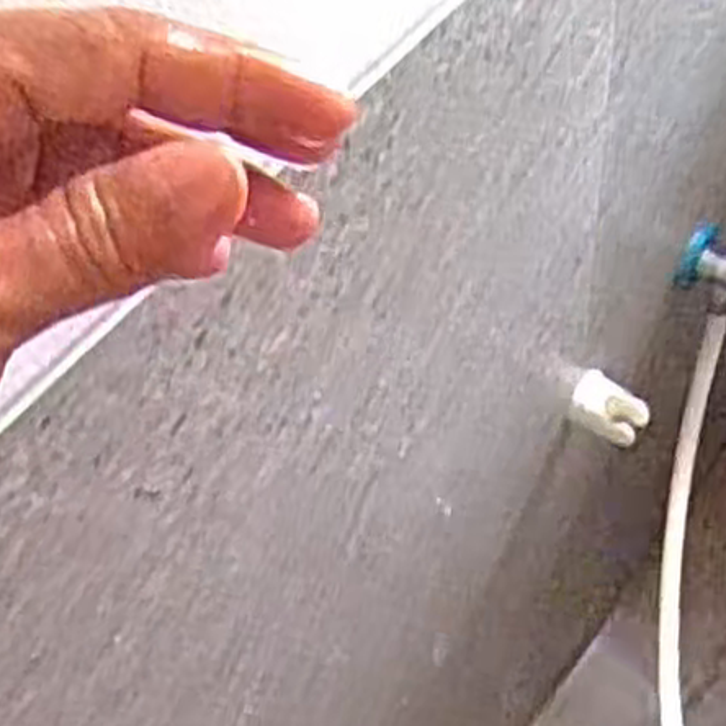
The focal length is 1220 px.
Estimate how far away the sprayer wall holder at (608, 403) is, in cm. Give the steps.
Edges: (575, 383), (644, 429)
True span ≈ 5.2 cm
Apparent span = √((644 - 575)² + (429 - 383)²) = 83 px
Distance = focal length × true span / apparent span = 1220 × 5.2 / 83 = 76.4 cm
